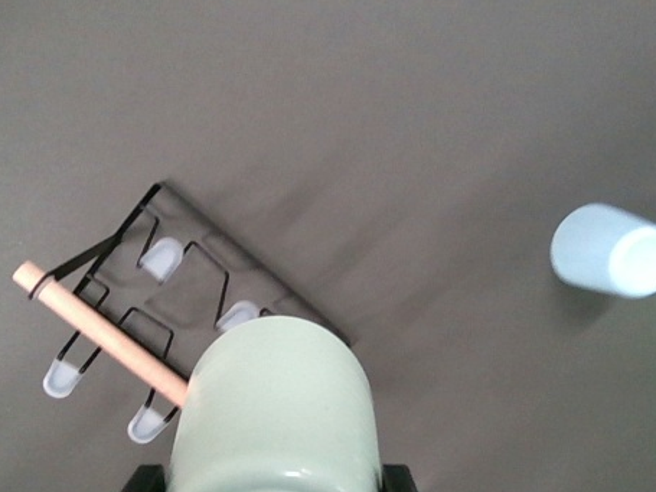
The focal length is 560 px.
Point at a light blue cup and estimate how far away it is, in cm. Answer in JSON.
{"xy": [614, 253], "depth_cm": 43.1}
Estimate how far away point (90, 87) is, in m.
0.452
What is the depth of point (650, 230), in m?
0.426
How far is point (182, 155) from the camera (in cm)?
47.1
